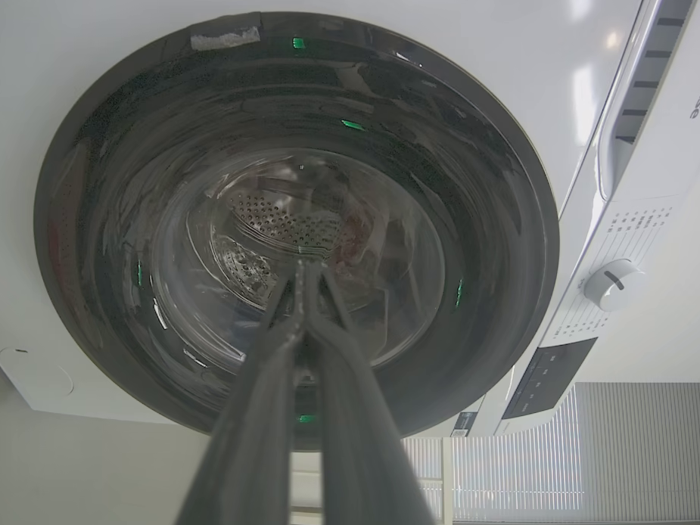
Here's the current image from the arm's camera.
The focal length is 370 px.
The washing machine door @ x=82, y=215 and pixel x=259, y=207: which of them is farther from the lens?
pixel x=259, y=207
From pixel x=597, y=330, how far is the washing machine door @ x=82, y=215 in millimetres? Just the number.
584
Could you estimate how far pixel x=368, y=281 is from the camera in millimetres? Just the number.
444
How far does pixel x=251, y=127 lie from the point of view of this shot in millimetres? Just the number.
295
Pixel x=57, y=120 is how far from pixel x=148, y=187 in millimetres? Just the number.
101
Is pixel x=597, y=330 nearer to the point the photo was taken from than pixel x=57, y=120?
No
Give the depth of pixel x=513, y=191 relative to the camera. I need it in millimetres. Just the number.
312
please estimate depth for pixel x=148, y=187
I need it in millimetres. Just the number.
315
